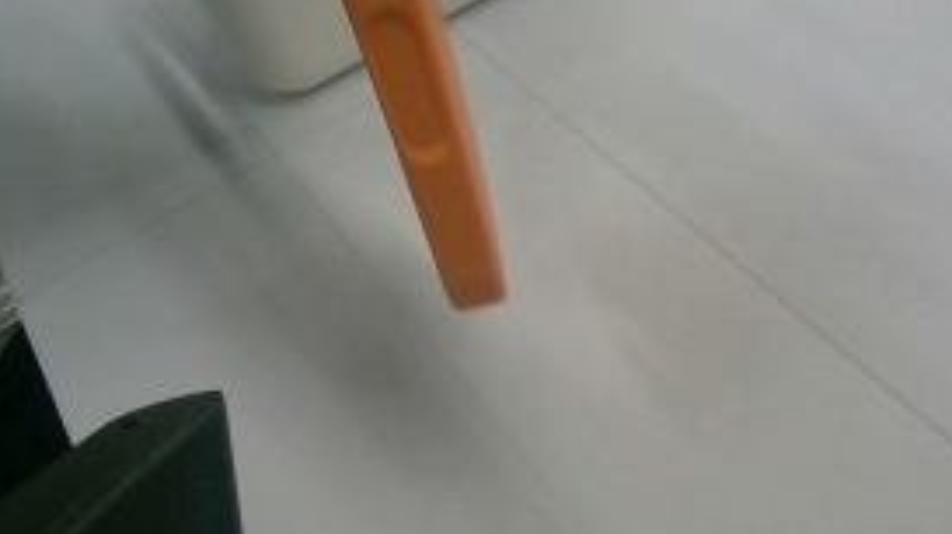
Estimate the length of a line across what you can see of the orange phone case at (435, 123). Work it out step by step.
True size ≈ 1.3 cm
Edge pixels: (395, 138), (464, 113)
Apparent size = sqrt((464 - 395)^2 + (138 - 113)^2) = 73 px
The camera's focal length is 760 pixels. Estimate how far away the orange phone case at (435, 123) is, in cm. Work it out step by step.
Distance = focal length * true size / apparent size = 760 * 1.3 / 73 = 13.5 cm
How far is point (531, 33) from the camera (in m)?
0.312
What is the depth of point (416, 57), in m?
0.123
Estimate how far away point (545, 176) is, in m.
0.271
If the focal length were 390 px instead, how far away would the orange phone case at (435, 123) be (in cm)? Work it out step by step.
Distance = focal length * true size / apparent size = 390 * 1.3 / 73 = 6.9 cm
